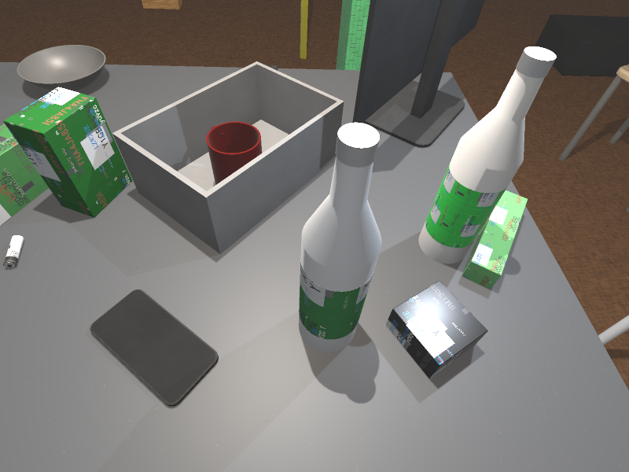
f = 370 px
Q: So how far away from us is the box located at (71, 149) in this picture in meters? Just the number.
A: 0.517
Q: Give the 3D distance separating the box located at (71, 149) and the bowl located at (63, 67). (in meters) Just the number.
A: 0.496
Q: Of the bowl located at (63, 67) and the phone located at (155, 346), which has the smaller depth?
A: phone
Q: How far does the camera sit from the monitor located at (405, 55) in meters? Just the number.
A: 0.628
Q: How far does the spot at (250, 363) lie from the point of view of this shot in meters? Just the number.
A: 0.459
